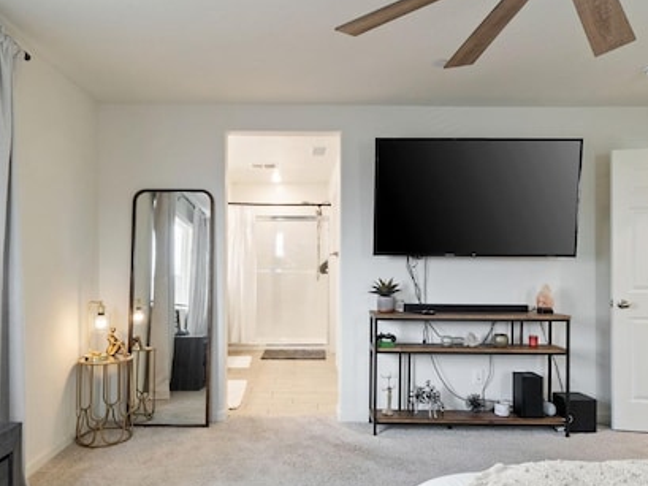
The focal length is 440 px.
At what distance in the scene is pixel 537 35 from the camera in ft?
8.20

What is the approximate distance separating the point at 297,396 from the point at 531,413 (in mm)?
1937

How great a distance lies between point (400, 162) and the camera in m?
3.25

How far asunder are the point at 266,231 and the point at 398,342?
3467 millimetres

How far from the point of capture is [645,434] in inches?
124

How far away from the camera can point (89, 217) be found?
3195mm

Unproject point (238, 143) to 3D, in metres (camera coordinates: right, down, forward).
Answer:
(-0.90, -1.02, 4.58)

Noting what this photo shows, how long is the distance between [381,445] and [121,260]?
234cm

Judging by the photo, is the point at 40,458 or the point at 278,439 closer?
the point at 40,458

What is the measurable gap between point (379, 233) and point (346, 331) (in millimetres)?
808

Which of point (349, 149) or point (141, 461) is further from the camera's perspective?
point (349, 149)

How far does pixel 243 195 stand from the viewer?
638cm

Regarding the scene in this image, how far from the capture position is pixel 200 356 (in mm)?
3296

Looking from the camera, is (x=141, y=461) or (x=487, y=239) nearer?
(x=141, y=461)

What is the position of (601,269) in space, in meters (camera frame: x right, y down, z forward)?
(2.15, 0.22, 3.50)

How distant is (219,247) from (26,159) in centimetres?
139

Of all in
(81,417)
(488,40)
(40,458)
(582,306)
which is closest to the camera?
(488,40)

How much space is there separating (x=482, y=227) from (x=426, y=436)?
5.07 feet

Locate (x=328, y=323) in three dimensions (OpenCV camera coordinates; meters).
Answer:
(0.06, 1.17, 6.21)

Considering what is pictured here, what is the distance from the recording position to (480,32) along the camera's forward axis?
180 centimetres

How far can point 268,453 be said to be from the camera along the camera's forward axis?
269cm

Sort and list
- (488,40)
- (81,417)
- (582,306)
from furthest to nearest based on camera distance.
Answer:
(582,306), (81,417), (488,40)

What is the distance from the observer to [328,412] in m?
3.53
